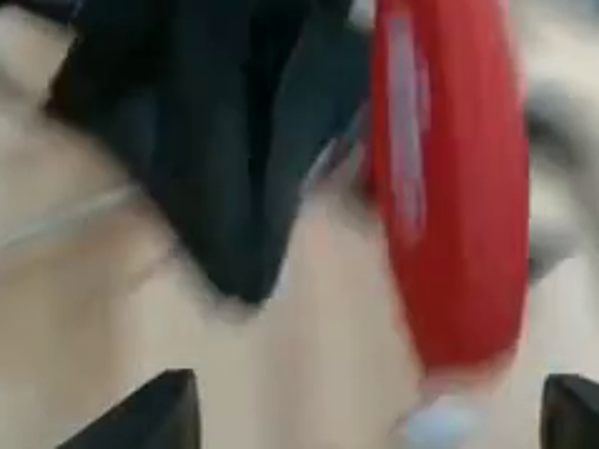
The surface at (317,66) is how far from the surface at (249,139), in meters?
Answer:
0.030 meters
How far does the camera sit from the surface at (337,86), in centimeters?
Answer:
20.6 centimeters
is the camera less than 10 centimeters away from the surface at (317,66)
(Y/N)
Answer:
N
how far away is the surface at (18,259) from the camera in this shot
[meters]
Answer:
0.345 meters
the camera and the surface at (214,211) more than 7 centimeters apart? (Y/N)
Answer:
Y
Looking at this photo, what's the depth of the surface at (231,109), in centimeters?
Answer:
18.3 centimeters
